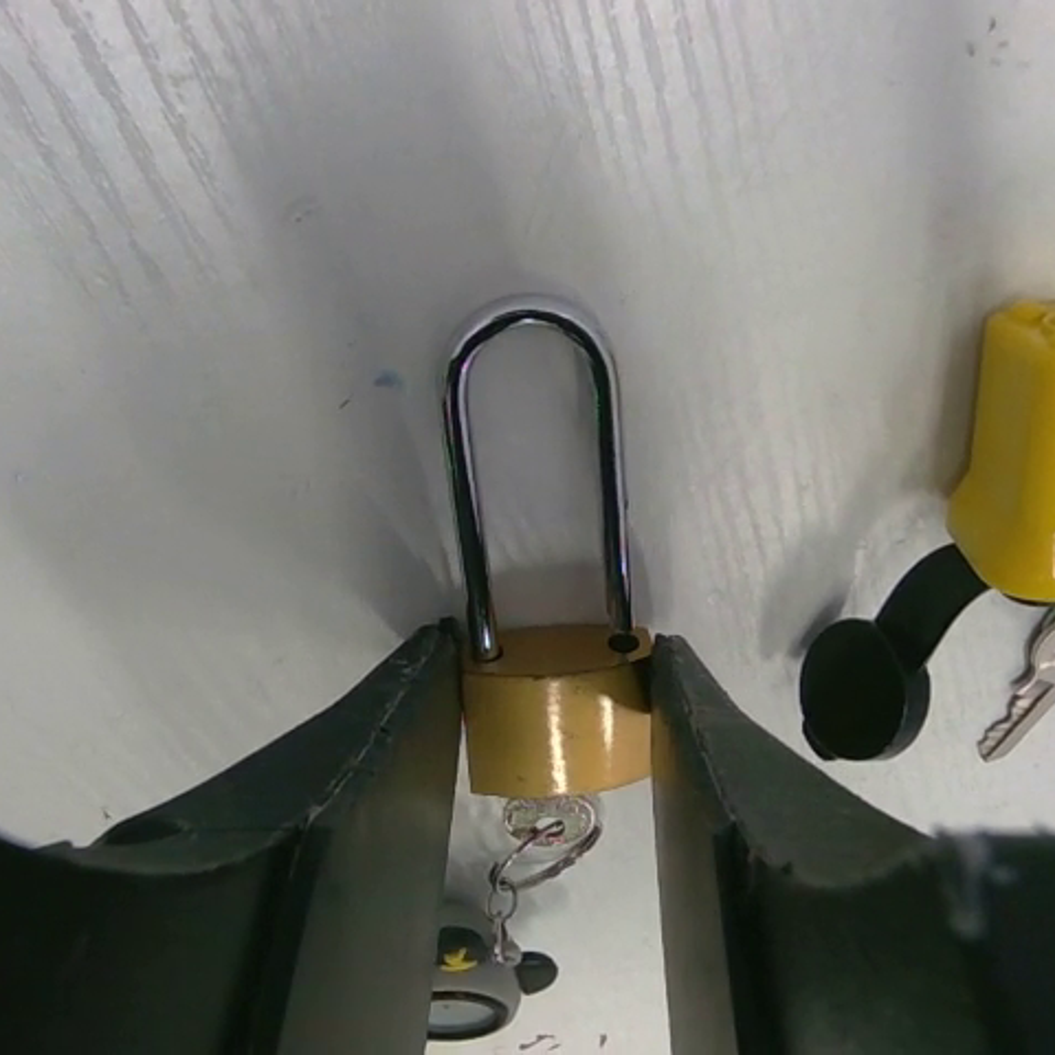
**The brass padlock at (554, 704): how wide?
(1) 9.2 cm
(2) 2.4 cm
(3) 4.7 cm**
2

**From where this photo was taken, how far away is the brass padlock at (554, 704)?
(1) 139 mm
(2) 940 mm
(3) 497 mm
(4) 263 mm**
1

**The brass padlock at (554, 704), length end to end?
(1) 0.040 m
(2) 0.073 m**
2

